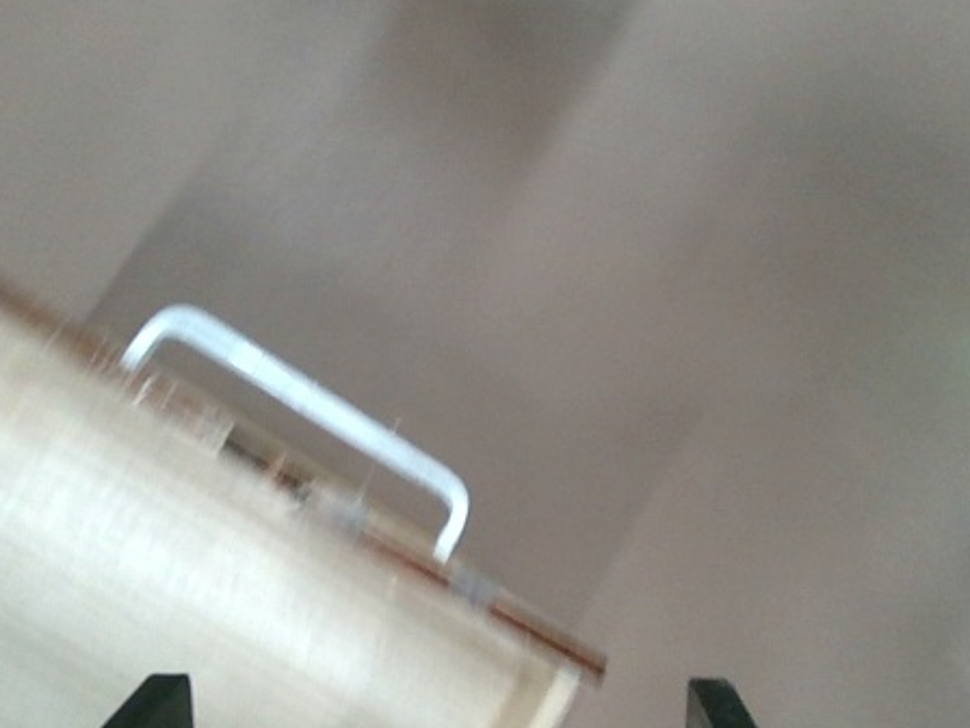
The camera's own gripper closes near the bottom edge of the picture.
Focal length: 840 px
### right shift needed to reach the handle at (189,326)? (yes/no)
No

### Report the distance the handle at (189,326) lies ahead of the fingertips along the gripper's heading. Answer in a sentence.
For the fingertips to be even with the handle at (189,326), the arm must advance 349 millimetres.

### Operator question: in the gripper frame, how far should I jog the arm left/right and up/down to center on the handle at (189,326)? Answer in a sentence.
Aligning the claw with the handle at (189,326) in gripper coordinates takes 173 millimetres left and 80 millimetres up.

